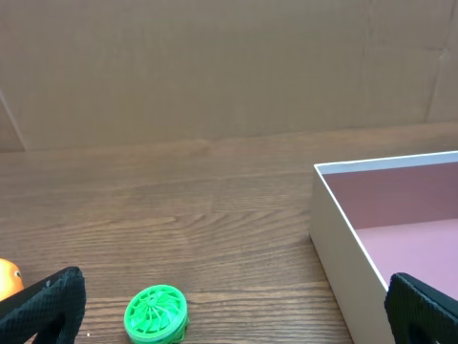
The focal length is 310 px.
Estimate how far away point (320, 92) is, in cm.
56.8
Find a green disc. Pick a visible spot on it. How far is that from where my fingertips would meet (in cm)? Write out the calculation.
Where the fingertips would meet: pixel (234, 283), depth ≈ 9.5 cm
Green disc: pixel (156, 310), depth ≈ 25.0 cm
Ahead = object depth − fingertip depth = 25.0 − 9.5 = 15.5 cm
Right of the fingertips ≈ -6.4 cm
Down from the fingertips ≈ 7.7 cm
Straight-line distance = √(ahead² + right² + down²) = √(15.5² + (-6.4)² + 7.7²) = 18.5 cm
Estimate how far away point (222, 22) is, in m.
0.503
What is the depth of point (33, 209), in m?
0.429
